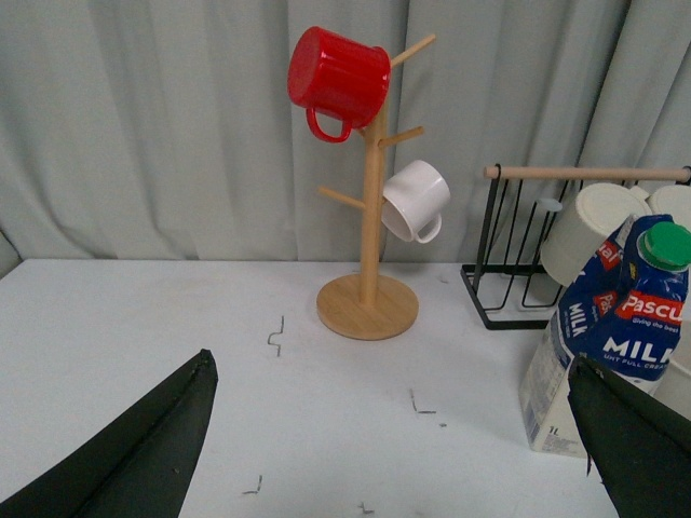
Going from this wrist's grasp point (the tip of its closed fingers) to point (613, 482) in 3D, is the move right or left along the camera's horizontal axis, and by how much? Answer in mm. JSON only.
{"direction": "right", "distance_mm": 45}

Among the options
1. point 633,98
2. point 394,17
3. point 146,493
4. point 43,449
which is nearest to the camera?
point 146,493

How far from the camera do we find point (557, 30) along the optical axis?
0.460 meters

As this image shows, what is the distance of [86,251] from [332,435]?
475 millimetres

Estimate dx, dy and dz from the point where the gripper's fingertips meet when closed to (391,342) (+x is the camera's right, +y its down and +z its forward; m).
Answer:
(0.044, 0.067, 0.393)

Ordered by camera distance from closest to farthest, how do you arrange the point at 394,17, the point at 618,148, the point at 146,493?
the point at 146,493 < the point at 394,17 < the point at 618,148

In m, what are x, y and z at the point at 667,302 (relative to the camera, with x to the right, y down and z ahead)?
(0.203, 0.024, 0.269)

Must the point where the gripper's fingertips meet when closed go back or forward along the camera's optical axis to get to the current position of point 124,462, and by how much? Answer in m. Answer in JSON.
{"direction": "back", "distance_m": 0.036}

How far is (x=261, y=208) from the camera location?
22.63 inches

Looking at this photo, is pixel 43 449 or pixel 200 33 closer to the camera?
pixel 43 449

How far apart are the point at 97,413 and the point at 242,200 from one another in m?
0.295

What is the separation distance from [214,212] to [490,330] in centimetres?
38.4

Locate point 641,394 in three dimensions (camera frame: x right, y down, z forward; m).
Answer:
(0.058, 0.025, 0.084)

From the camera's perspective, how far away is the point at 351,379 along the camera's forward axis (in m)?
0.445

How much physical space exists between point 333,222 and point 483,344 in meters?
0.247

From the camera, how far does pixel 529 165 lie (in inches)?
21.41

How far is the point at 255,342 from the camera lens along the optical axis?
492mm

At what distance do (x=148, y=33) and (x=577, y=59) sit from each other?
46.3 cm

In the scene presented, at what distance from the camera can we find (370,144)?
428 mm

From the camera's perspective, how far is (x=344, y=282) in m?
0.572

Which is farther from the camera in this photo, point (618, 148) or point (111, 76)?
point (618, 148)

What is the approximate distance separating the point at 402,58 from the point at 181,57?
232mm

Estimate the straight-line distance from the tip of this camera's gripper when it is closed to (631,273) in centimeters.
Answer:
27.4

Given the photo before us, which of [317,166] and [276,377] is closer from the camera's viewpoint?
[276,377]

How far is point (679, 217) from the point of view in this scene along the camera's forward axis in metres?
0.434

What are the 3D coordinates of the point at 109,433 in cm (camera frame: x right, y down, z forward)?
(-3.9, 2.8, 7.1)

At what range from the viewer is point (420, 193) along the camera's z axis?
0.470 m
